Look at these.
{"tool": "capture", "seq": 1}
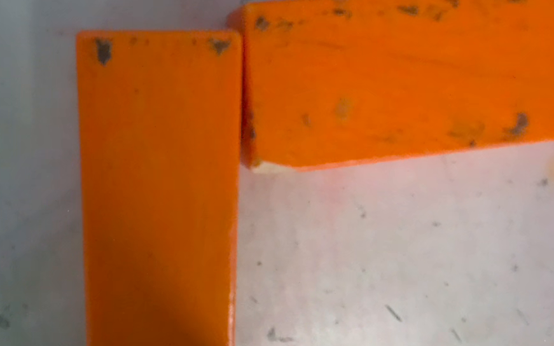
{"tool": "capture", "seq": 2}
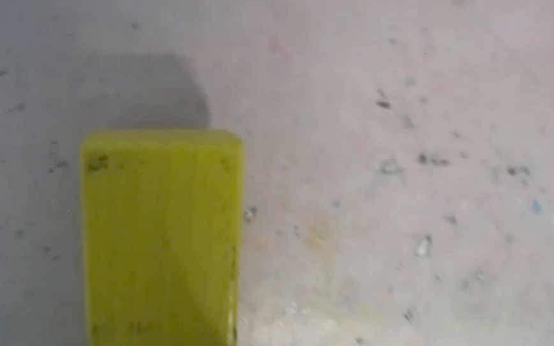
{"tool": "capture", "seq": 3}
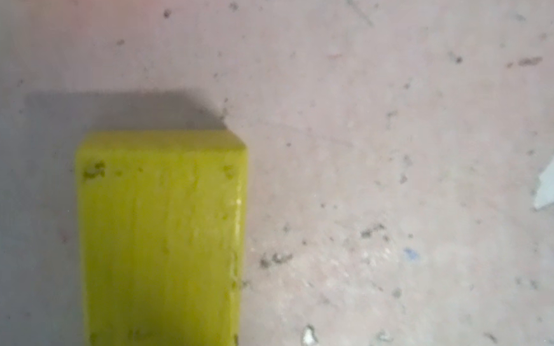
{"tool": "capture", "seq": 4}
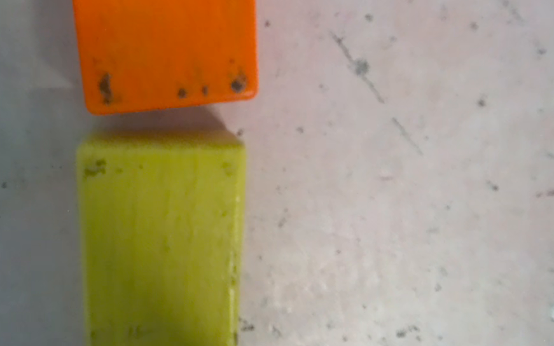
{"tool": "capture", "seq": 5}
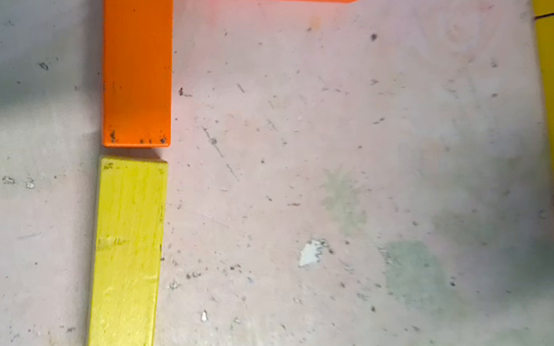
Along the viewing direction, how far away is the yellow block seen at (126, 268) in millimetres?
172 millimetres

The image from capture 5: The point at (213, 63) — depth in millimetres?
191 millimetres

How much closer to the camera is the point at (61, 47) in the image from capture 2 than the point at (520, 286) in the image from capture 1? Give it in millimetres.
42 millimetres

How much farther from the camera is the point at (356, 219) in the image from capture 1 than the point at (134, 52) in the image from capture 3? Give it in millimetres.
30 millimetres

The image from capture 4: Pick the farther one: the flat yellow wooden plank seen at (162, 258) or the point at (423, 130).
The point at (423, 130)

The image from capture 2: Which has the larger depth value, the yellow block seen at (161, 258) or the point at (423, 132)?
The point at (423, 132)

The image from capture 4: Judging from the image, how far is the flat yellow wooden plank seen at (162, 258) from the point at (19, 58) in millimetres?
43 millimetres

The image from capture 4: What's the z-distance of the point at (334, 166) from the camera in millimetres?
92 millimetres

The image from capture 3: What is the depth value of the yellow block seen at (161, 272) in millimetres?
71 millimetres

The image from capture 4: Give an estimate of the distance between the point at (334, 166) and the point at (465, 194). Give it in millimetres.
29 millimetres

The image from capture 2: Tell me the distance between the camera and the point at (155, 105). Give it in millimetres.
86 millimetres

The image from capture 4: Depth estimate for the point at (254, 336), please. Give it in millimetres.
99 millimetres

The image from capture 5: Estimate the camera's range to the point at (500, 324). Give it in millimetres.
286 millimetres

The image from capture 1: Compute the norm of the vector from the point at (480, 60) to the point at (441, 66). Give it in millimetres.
7 millimetres

